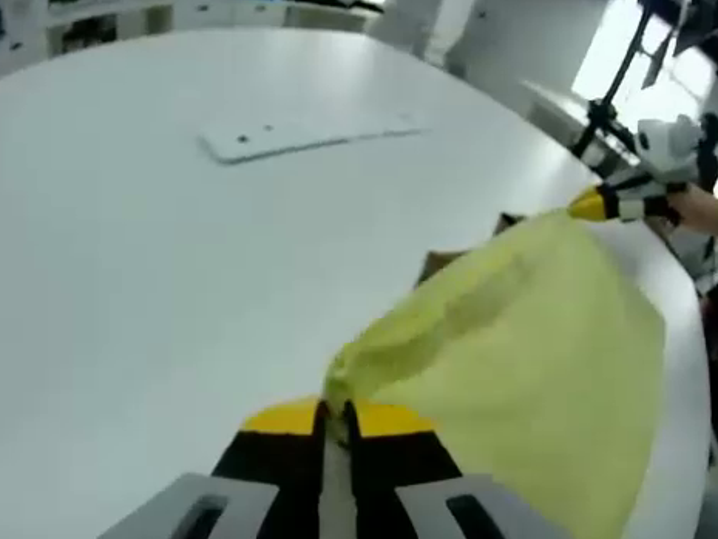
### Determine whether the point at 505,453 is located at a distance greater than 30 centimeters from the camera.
No

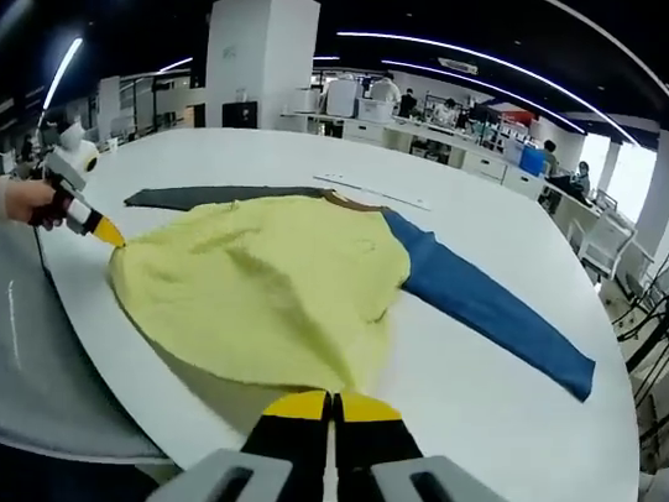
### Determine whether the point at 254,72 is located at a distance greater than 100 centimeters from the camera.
Yes

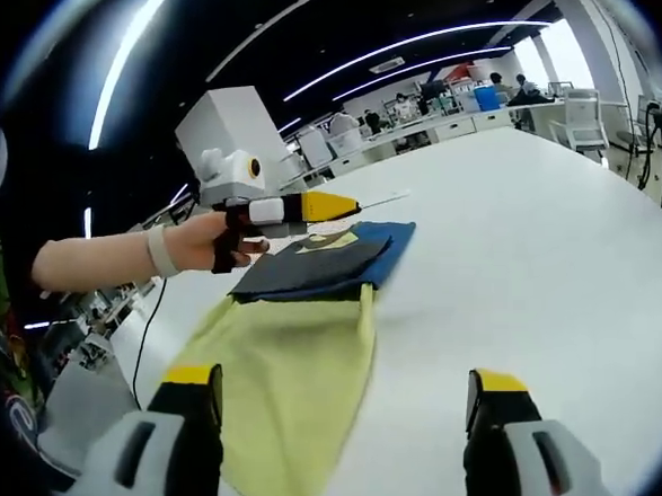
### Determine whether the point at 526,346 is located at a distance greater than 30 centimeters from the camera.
No

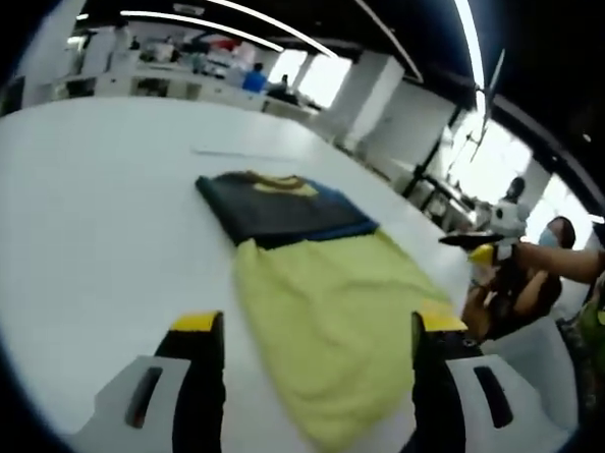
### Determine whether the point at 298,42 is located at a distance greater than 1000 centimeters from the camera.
No

